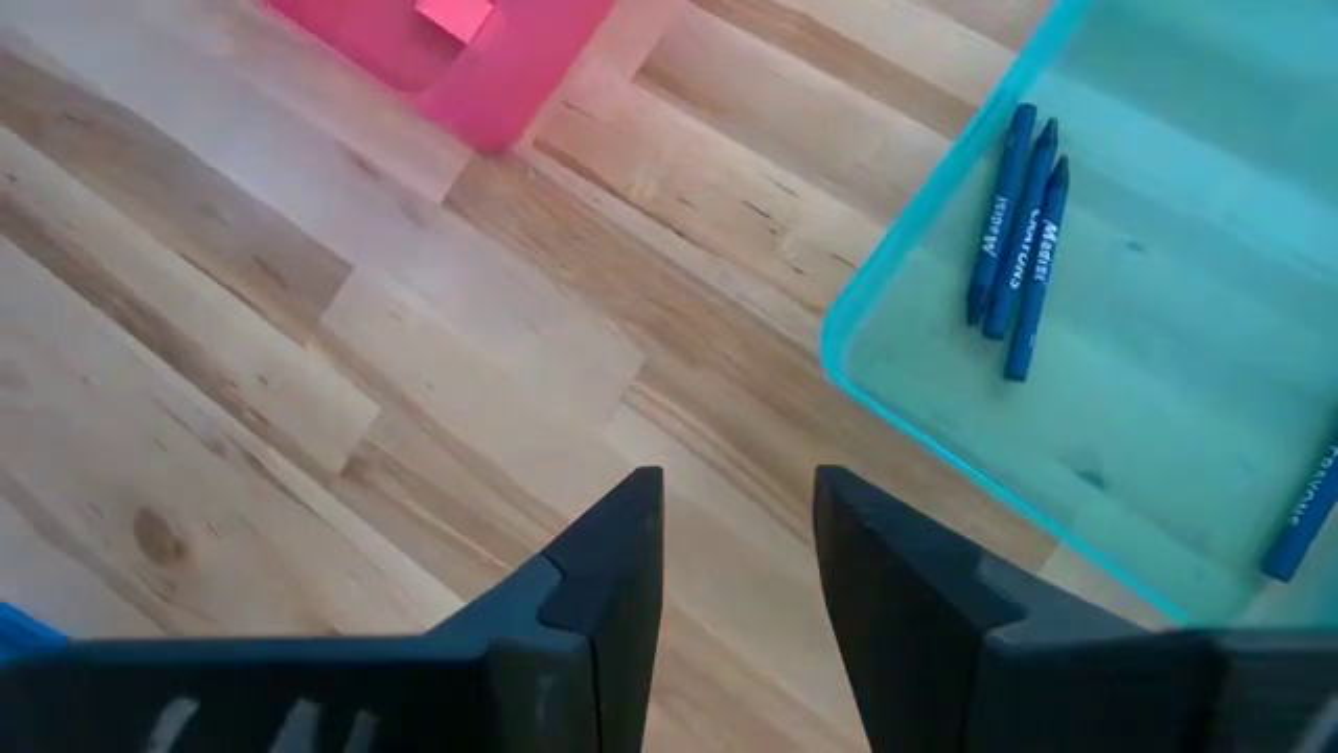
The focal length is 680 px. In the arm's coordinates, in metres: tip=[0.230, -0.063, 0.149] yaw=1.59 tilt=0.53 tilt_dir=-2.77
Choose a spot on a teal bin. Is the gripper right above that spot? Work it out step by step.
Teal bin: pixel (1150, 448)
Where the gripper would land: (791, 478)
Gap right in the picture: about 0.131 m
Gap up in the picture: about 0.011 m
Picture right, in the arm's axes = (cos(yaw), sin(yaw)) = (cos(1.59), sin(1.59)) = (-0.019, 1.000)
Picture up, in the arm's axes = (-sin(yaw), cos(yaw)) = (-1.000, -0.019)
Move = gap right * picture right + gap up * picture up = 0.131 * (-0.019, 1.000) + 0.011 * (-1.000, -0.019) = (-0.013, 0.131) m
Goal = tip + move = (0.230, -0.063) + (-0.013, 0.131) = (0.217, 0.068) m
Length of the move = sqrt((-0.013)^2 + 0.131^2) = 0.132 m
Lined up (within 0.02 m)? 0.132 >= 0.02, so no
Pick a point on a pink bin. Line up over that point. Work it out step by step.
Pink bin: pixel (471, 55)
Where the gripper would land: (791, 478)
Gap right in the picture: about -0.106 m
Gap up in the picture: about 0.148 m
Picture right, in the arm's axes = (cos(yaw), sin(yaw)) = (cos(1.59), sin(1.59)) = (-0.019, 1.000)
Picture up, in the arm's axes = (-sin(yaw), cos(yaw)) = (-1.000, -0.019)
Move = gap right * picture right + gap up * picture up = -0.106 * (-0.019, 1.000) + 0.148 * (-1.000, -0.019) = (-0.146, -0.109) m
Goal = tip + move = (0.230, -0.063) + (-0.146, -0.109) = (0.084, -0.172) m
Length of the move = sqrt((-0.146)^2 + (-0.109)^2) = 0.182 m
Already lined up (within 0.02 m)? 0.182 >= 0.02, so no
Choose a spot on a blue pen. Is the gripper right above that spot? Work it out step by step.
Blue pen: pixel (1025, 116)
Where the gripper would land: (791, 478)
Gap right in the picture: about 0.093 m
Gap up in the picture: about 0.140 m
Picture right, in the arm's axes = (cos(yaw), sin(yaw)) = (cos(1.59), sin(1.59)) = (-0.019, 1.000)
Picture up, in the arm's axes = (-sin(yaw), cos(yaw)) = (-1.000, -0.019)
Move = gap right * picture right + gap up * picture up = 0.093 * (-0.019, 1.000) + 0.140 * (-1.000, -0.019) = (-0.142, 0.090) m
Goal = tip + move = (0.230, -0.063) + (-0.142, 0.090) = (0.088, 0.027) m
Length of the move = sqrt((-0.142)^2 + 0.090^2) = 0.168 m
Lined up (within 0.02 m)? 0.168 >= 0.02, so no
